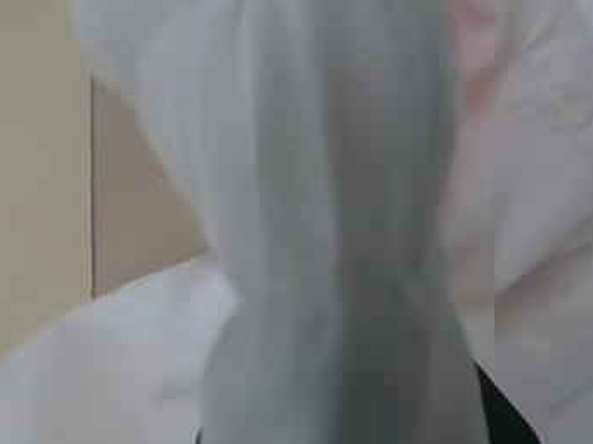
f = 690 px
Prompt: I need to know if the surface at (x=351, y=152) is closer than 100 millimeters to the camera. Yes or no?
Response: Yes

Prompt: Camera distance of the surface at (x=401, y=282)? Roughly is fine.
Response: ~72 millimeters

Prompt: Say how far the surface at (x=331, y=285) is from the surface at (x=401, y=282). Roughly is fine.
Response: ~8 millimeters

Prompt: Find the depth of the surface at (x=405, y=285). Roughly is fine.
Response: ~72 millimeters

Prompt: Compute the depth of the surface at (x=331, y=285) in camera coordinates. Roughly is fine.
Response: ~70 millimeters

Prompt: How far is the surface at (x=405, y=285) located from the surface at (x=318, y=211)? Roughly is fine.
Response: ~12 millimeters

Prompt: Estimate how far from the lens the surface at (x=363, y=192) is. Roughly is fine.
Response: ~71 millimeters

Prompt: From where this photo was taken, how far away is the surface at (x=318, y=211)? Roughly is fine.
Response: ~71 millimeters

